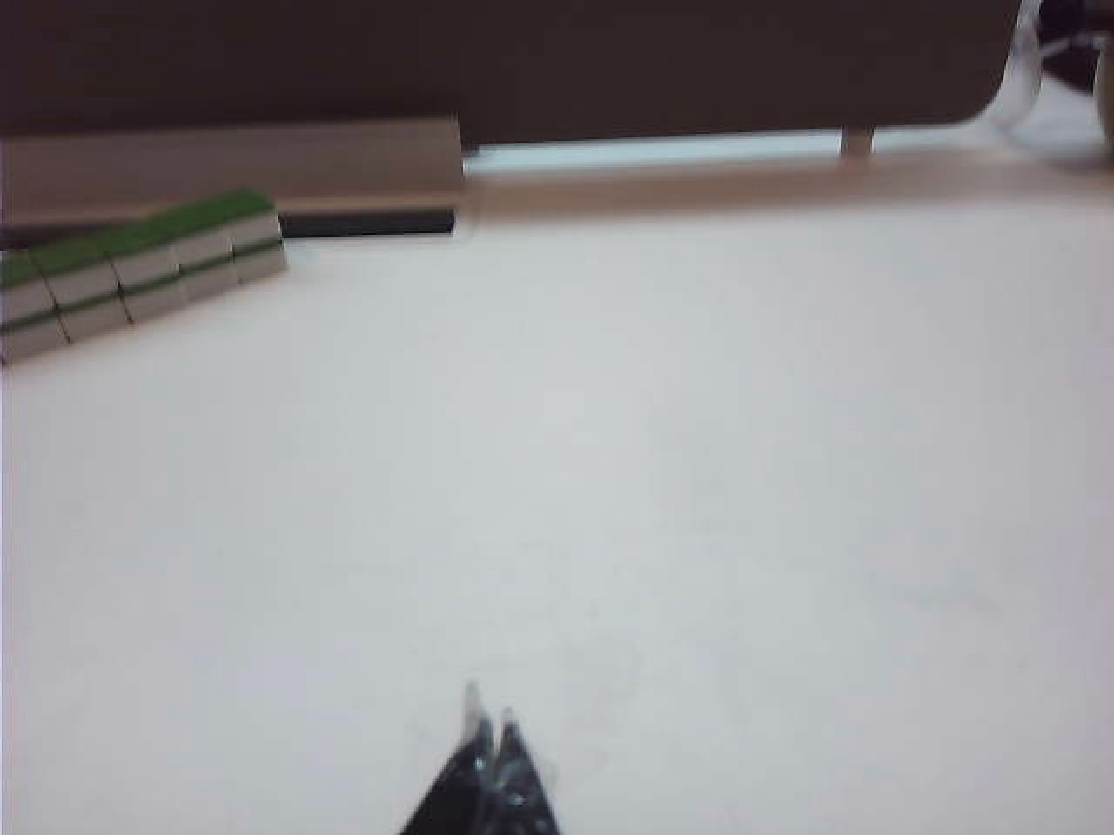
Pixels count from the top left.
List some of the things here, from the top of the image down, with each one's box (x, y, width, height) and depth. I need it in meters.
1. dark monitor: [0, 0, 1018, 146], 0.599 m
2. black bar: [0, 209, 454, 41], 0.591 m
3. green and white block: [97, 223, 91, 99], 0.445 m
4. green and white block: [30, 237, 88, 71], 0.427 m
5. green and white block: [0, 254, 54, 70], 0.417 m
6. green and white block: [59, 292, 70, 49], 0.442 m
7. green and white block: [0, 310, 68, 54], 0.427 m

